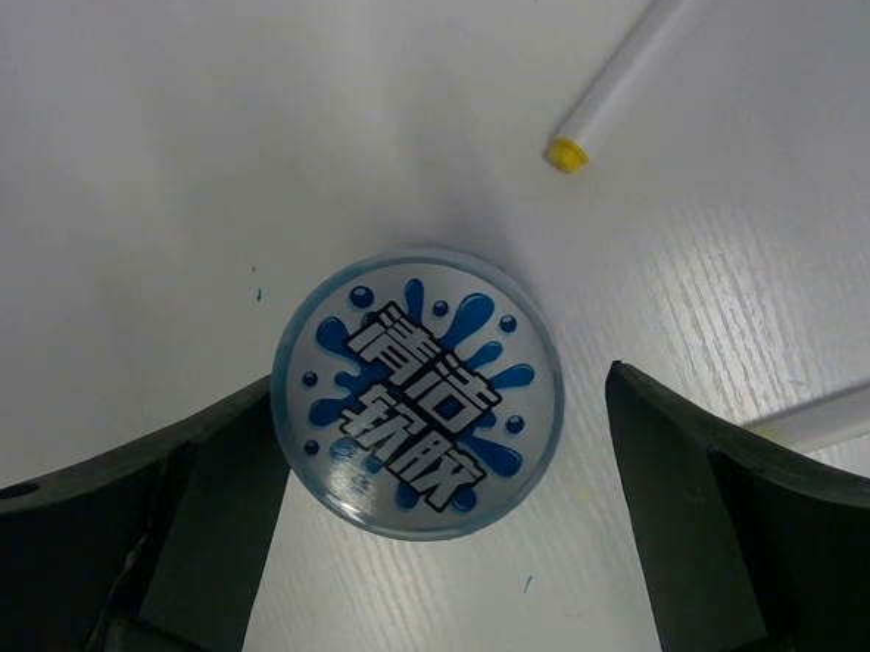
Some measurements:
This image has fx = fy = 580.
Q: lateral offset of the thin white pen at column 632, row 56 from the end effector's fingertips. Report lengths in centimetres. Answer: 5.6 cm right
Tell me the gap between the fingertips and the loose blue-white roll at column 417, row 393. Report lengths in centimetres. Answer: 3.1 cm
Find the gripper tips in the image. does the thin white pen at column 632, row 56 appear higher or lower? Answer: higher
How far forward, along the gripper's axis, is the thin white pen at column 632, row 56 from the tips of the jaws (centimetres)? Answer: 9.5 cm
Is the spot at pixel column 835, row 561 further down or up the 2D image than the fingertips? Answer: down
